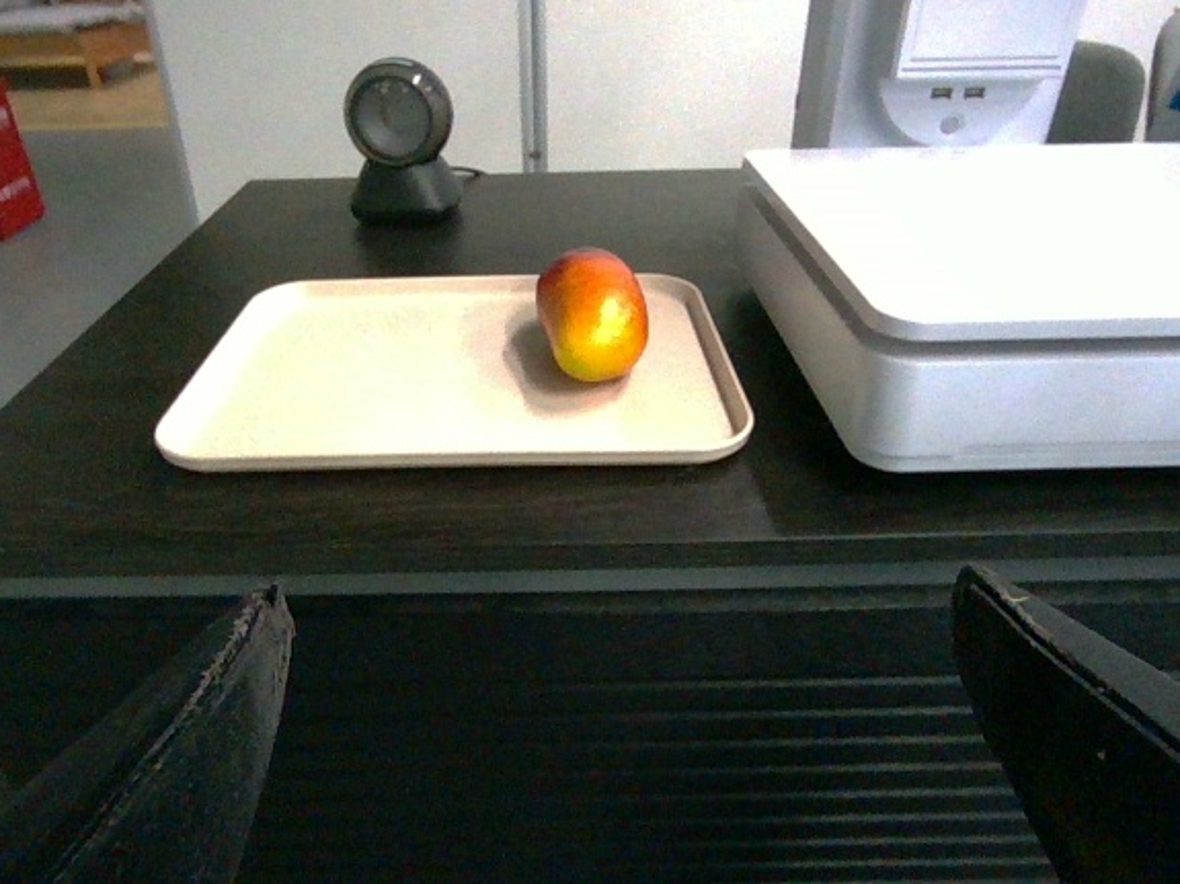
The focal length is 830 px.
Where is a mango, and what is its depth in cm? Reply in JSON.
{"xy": [590, 310], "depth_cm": 44.2}
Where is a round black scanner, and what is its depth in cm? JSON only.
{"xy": [403, 134], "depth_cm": 70.2}
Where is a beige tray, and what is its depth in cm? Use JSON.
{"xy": [382, 382], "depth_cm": 47.4}
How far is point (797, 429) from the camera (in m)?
0.422
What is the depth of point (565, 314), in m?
0.449
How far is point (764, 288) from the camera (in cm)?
50.7
